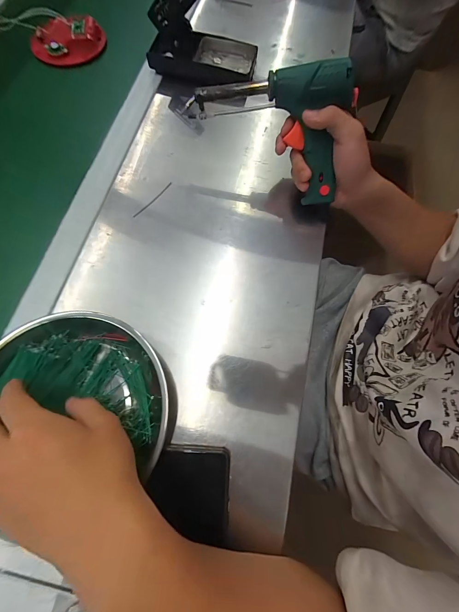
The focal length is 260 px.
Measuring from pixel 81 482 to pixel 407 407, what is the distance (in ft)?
0.89

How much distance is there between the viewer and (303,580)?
21.1 cm

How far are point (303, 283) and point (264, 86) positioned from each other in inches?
8.93

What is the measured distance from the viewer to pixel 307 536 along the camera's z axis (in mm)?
405

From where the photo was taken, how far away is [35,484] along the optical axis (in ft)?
0.52

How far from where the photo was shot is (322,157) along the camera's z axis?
30.9 centimetres

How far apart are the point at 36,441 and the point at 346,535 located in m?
0.47

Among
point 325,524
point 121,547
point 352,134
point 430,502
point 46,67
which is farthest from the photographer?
point 46,67

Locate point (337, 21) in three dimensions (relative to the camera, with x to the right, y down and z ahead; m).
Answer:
(0.294, -0.776, 0.706)

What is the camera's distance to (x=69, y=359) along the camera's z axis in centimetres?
27.2

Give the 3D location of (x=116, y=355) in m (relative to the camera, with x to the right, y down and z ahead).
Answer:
(-0.122, 0.053, 0.279)

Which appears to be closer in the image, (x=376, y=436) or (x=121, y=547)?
(x=121, y=547)

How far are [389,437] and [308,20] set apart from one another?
0.92 metres

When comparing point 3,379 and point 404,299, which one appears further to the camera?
point 404,299

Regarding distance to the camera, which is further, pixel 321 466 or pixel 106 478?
pixel 321 466

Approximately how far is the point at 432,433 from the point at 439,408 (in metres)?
0.03

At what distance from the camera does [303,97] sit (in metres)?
0.28

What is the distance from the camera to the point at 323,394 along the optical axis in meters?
0.37

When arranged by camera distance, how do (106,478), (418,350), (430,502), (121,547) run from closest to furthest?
1. (121,547)
2. (106,478)
3. (430,502)
4. (418,350)

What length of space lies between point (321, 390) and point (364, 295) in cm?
17.7

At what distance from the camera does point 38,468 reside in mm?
163

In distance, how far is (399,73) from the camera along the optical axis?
0.80 m

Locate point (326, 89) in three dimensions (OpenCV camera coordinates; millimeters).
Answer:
(104, -233, 278)
